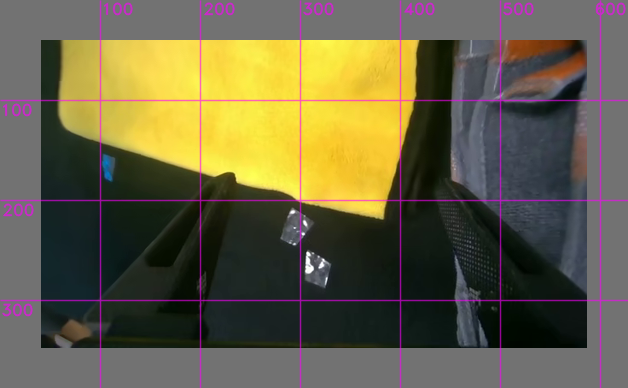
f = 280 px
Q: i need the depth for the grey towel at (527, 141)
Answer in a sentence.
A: It's 12.4 cm away.
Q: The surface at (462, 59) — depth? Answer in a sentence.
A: I'd say 14.6 cm.
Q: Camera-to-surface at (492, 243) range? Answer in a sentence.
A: Its depth is about 8.5 cm.
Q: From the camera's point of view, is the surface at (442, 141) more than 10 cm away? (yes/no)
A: Yes
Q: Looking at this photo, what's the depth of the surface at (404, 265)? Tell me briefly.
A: Roughly 19.1 cm.
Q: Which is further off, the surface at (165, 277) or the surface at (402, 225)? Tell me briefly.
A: Probably the surface at (402, 225).
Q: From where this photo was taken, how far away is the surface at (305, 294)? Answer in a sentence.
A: It's about 22.5 cm away.
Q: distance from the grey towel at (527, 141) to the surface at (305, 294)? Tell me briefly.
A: Around 17.8 cm, point to point.
